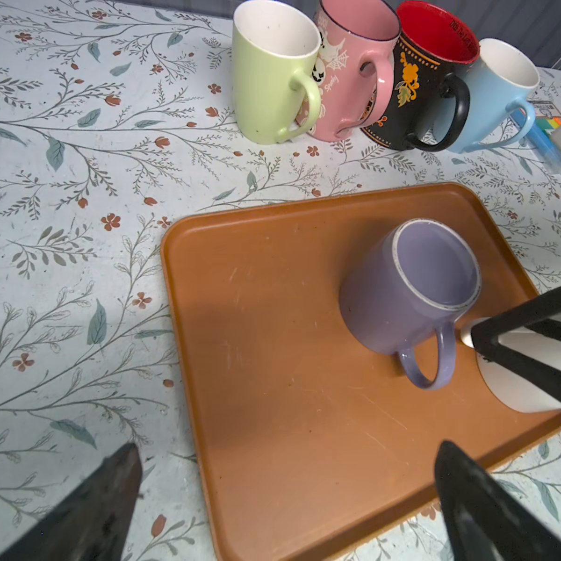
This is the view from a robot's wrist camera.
(1) Would a leftward sideways sweep of the gripper, in the camera's view, be the direction that could clip the purple mug?
Solution: No.
(2) To line up the gripper with the handle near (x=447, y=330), which way, left or right, should the gripper be moved in the camera's view?
Solution: Right.
